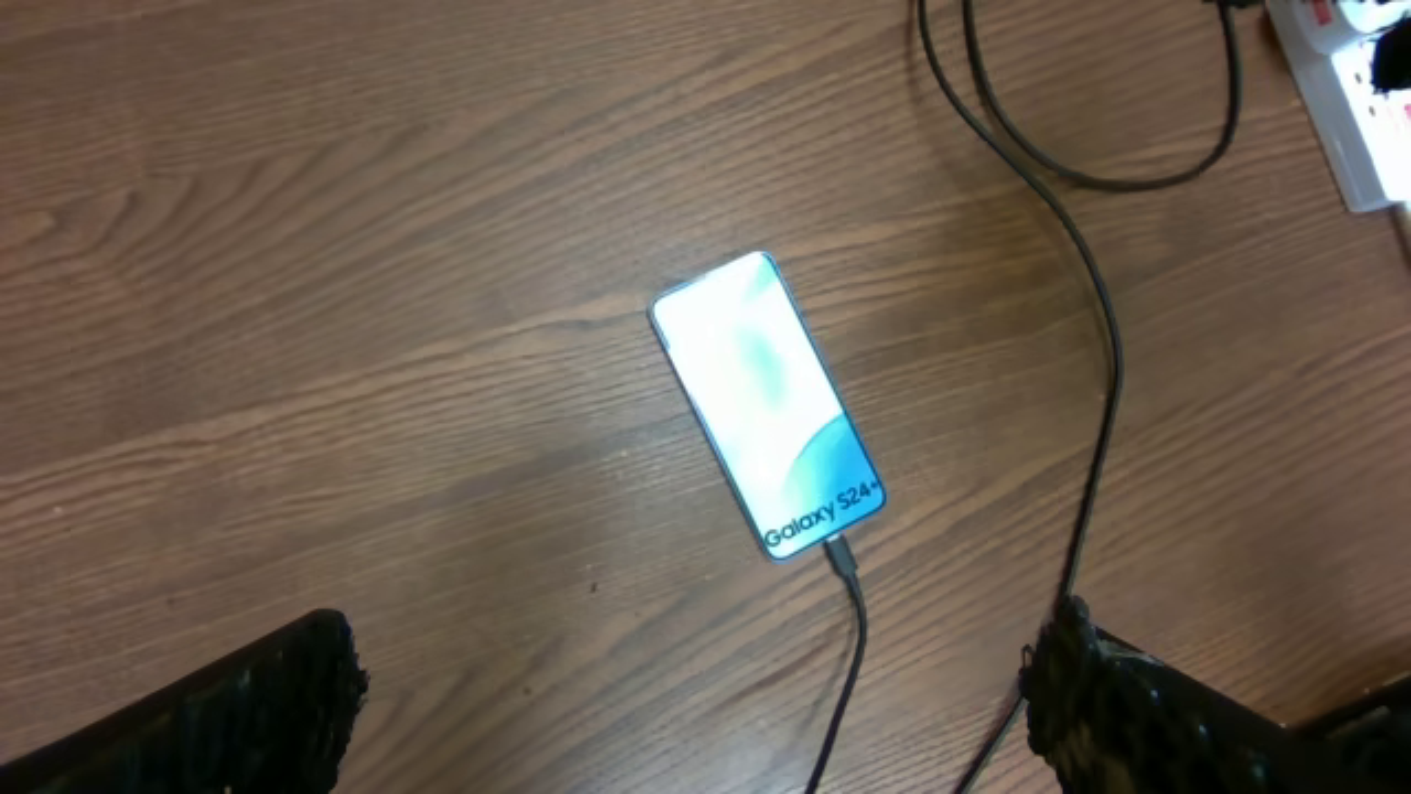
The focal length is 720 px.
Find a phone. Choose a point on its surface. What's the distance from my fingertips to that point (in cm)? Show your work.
Where the fingertips would meet: pixel (700, 652), depth ≈ 9.5 cm
Phone: pixel (801, 473), depth ≈ 39.1 cm
Ahead = object depth - fingertip depth = 39.1 - 9.5 = 29.6 cm
Right of the fingertips ≈ 5.2 cm
Down from the fingertips ≈ 0.7 cm
Total distance = sqrt(ahead^2 + right^2 + down^2) = sqrt(29.6^2 + 5.2^2 + 0.7^2) = 30.1 cm
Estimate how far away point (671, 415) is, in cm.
39.1
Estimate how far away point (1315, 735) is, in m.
0.426
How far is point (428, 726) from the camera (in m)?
0.359
